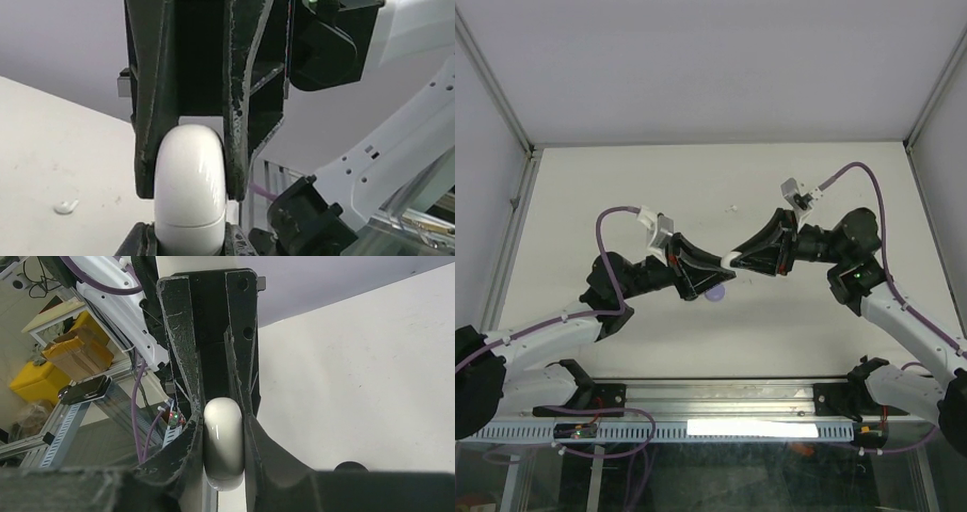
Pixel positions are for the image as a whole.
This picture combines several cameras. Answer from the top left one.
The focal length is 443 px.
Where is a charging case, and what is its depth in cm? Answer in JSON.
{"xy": [192, 182], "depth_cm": 12.0}
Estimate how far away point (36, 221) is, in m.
0.50
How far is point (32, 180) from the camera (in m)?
0.55
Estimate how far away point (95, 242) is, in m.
0.50
